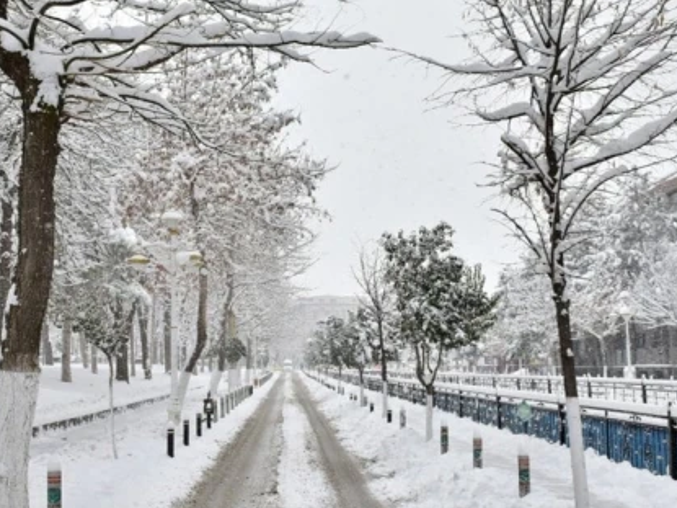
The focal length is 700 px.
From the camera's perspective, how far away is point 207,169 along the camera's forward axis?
24.6 m

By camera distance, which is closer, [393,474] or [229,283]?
[393,474]

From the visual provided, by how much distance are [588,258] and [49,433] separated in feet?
161

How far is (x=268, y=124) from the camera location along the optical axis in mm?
25657

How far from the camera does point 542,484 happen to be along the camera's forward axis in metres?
11.7

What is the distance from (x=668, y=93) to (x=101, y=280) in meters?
18.6

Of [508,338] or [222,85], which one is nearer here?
[222,85]

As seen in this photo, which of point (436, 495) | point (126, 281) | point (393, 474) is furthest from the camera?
point (126, 281)

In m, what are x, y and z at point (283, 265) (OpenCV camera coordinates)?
(-3.09, 0.64, 38.11)

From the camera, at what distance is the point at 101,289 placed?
19.3 metres

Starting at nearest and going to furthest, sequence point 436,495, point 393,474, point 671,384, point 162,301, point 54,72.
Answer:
point 54,72, point 436,495, point 393,474, point 671,384, point 162,301

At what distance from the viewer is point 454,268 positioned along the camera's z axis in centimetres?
1958

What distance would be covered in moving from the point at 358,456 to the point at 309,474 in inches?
120

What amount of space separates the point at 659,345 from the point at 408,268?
155 feet

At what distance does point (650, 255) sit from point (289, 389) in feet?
95.7

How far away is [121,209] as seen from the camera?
88.0ft

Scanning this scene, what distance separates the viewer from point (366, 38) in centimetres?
795

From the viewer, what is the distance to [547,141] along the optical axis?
859 centimetres

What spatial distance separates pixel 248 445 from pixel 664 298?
1468 inches

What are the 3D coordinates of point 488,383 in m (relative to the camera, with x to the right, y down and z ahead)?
(9.35, 8.16, 44.73)

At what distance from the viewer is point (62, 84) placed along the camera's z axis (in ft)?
28.5

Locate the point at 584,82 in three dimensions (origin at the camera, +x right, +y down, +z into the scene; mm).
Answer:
(2892, -2020, 8704)

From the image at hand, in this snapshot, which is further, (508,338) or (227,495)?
(508,338)
